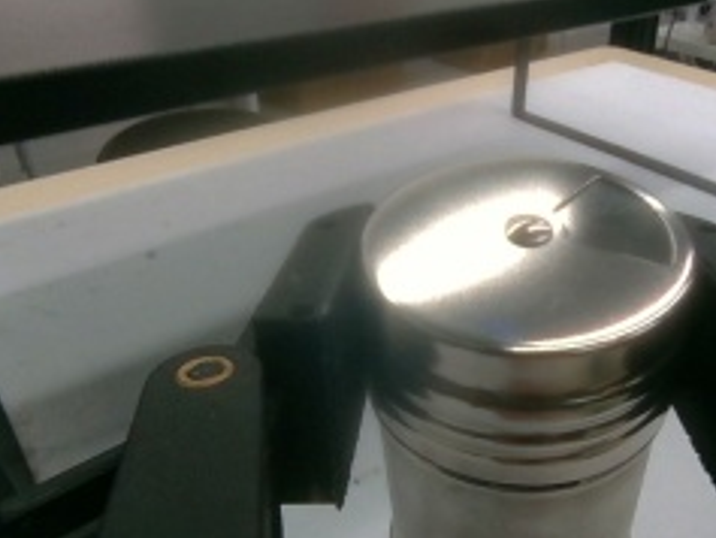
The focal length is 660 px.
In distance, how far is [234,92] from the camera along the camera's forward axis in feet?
0.516

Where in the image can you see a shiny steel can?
(518, 373)

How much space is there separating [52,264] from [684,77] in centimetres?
56.5

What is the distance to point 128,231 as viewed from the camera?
1.251 ft

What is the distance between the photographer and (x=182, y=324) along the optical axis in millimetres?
309

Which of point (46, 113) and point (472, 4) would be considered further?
point (472, 4)

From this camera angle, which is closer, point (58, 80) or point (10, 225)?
point (58, 80)

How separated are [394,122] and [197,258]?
0.708 ft

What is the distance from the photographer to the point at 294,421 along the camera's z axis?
76 mm

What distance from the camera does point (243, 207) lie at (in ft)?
1.316

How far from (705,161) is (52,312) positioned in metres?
0.415

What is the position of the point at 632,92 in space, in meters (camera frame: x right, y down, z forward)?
(0.252, -0.162, 0.568)

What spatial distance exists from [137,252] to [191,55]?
0.232 metres

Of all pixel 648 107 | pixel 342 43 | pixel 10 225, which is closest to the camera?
pixel 342 43

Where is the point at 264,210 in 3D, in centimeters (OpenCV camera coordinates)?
(-5.4, -3.5, 39.6)

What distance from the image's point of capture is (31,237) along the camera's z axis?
38.1 cm

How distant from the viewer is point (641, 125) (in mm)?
499

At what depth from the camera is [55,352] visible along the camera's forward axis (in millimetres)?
298
